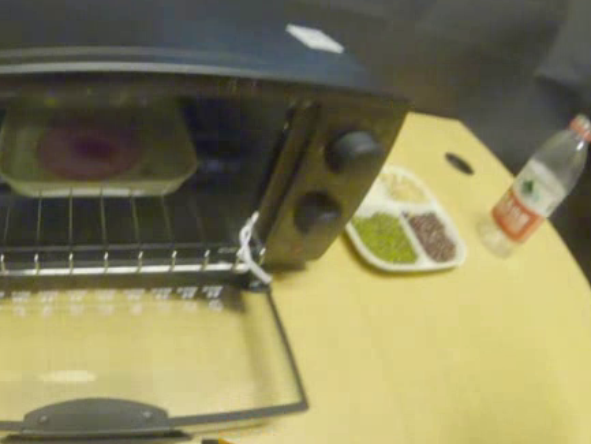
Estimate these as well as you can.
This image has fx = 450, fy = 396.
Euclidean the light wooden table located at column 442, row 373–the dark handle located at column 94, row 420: 31.1 cm
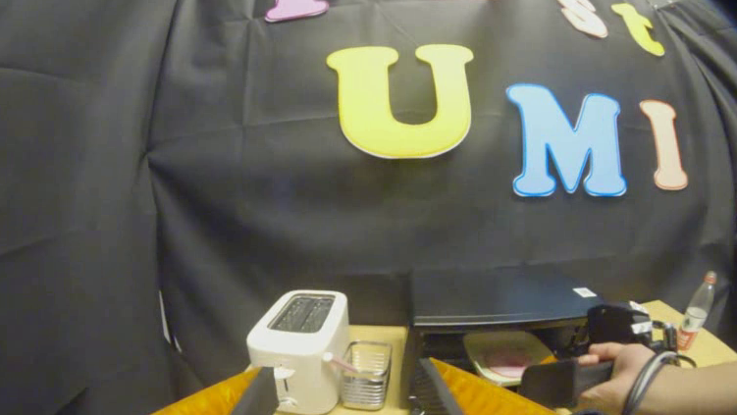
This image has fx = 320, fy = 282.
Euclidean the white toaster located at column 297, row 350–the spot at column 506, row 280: 40.8 cm
